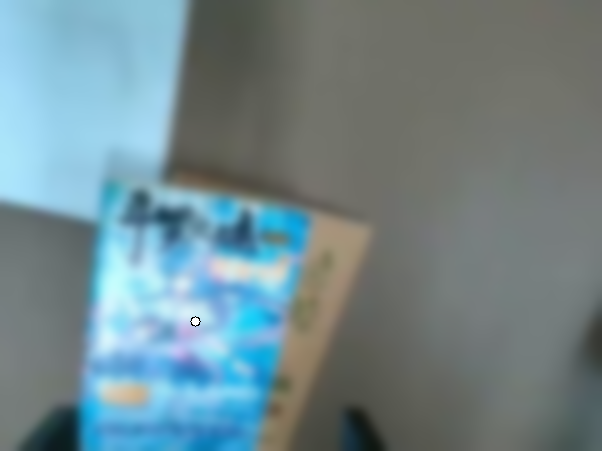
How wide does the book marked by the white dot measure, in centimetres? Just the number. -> 14.2
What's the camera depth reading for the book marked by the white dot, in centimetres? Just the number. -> 32.8
